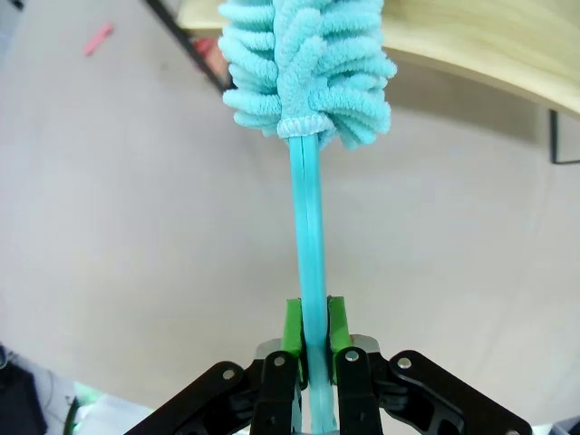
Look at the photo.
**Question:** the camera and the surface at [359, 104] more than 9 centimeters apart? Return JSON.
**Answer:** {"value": true}

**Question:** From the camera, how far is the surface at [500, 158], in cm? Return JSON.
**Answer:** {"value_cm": 32.5}

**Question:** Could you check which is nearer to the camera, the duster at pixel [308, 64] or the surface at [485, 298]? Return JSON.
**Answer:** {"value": "duster at pixel [308, 64]"}

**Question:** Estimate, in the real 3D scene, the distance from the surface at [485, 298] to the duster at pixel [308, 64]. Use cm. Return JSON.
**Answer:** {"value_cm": 35.2}

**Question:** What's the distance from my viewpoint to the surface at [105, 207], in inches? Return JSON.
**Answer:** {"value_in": 13.2}

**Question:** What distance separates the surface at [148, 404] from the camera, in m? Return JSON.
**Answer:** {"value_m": 0.359}

